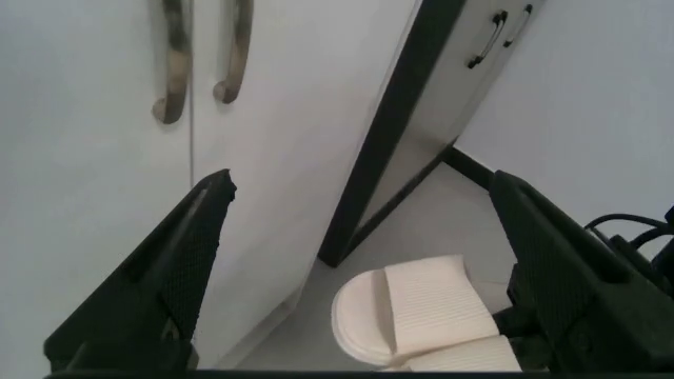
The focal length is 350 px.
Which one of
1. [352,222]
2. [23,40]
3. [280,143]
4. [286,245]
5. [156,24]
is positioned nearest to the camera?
[23,40]

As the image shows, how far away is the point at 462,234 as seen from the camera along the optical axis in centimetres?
127.2

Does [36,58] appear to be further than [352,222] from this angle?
No

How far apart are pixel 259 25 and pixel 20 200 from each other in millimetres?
198

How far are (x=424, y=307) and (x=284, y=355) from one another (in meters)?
0.624

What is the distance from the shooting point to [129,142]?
0.220 metres

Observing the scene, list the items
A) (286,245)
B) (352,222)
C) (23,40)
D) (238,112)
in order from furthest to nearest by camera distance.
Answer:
(352,222) > (286,245) > (238,112) > (23,40)

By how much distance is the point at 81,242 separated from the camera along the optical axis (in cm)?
22.0

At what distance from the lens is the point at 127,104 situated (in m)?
0.209

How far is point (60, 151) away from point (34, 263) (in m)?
0.070

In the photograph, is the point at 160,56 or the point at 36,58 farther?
the point at 160,56

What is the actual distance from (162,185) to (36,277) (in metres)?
0.092

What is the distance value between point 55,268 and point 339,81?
323 mm

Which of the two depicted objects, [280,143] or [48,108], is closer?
[48,108]

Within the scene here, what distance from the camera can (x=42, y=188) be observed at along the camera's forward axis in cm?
18.7

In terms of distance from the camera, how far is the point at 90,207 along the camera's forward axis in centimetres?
21.5

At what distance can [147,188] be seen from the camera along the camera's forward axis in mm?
247

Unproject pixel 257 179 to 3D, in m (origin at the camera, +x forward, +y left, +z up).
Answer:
(0.358, 0.079, 0.016)

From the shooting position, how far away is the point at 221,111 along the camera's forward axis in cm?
27.7

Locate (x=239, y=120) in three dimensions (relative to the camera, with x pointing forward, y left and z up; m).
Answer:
(0.299, 0.082, 0.064)

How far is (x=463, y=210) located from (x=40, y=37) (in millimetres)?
1384

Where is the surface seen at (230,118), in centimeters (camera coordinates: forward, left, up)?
(28.8, 8.7, 6.4)

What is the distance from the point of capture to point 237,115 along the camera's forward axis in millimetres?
294
